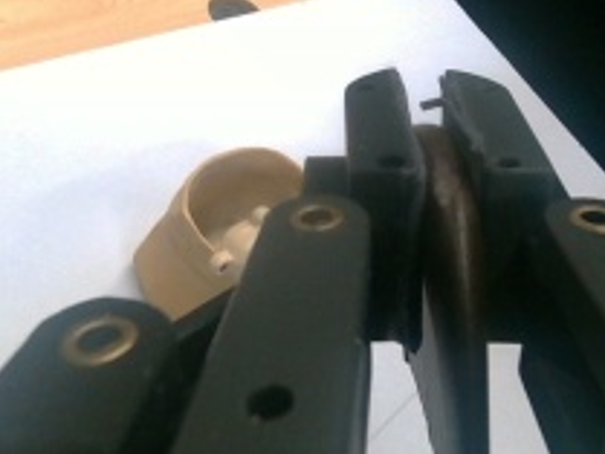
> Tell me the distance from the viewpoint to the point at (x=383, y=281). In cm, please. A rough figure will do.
9 cm.
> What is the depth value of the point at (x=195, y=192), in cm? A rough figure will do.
32 cm.
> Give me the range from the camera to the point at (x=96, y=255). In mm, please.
354 mm.
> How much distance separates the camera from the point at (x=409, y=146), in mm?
93 mm.
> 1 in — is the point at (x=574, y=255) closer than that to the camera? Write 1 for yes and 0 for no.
0
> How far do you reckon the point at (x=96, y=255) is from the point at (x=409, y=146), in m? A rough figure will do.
0.29 m.
